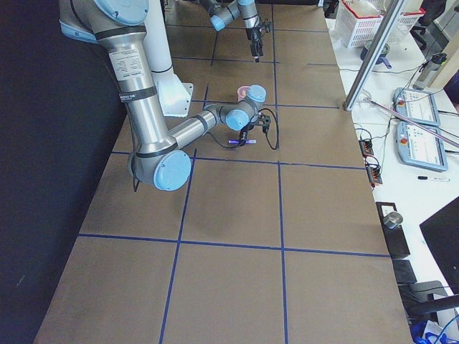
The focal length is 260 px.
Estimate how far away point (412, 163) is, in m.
1.350
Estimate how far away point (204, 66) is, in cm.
167.7
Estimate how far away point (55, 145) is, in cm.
98.8
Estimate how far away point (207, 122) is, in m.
1.008
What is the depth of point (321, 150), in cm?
128.8
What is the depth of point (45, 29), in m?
0.860
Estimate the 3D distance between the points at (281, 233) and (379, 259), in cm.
36.3
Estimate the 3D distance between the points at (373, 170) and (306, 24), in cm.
128.8
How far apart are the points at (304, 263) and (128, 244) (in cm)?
67.0
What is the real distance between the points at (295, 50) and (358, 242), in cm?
131.8
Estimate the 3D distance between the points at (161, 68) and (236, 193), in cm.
69.2
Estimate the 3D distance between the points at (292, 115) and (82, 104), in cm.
101.6
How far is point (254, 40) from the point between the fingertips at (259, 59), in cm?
12.9
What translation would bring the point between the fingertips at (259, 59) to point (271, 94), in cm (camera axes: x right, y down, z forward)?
7.2, 18.1, 5.9
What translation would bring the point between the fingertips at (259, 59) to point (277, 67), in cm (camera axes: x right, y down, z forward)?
13.4, -4.0, 21.9
